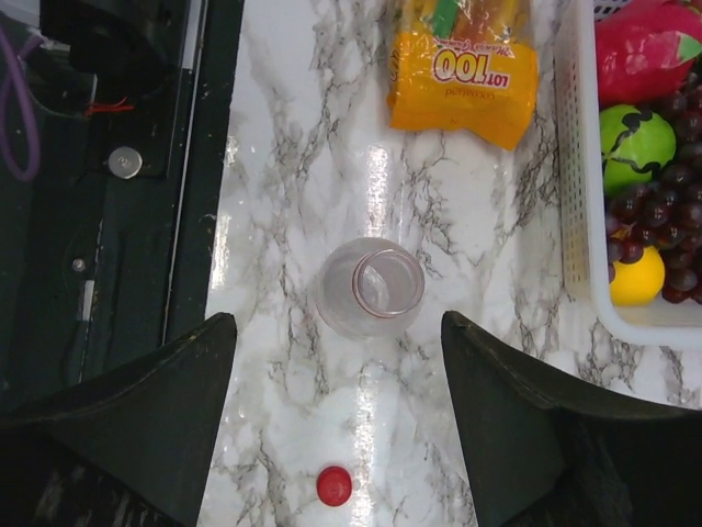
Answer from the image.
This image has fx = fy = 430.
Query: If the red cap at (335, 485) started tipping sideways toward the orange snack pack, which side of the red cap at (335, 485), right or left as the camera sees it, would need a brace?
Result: right
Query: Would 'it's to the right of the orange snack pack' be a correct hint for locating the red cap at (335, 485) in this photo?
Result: no
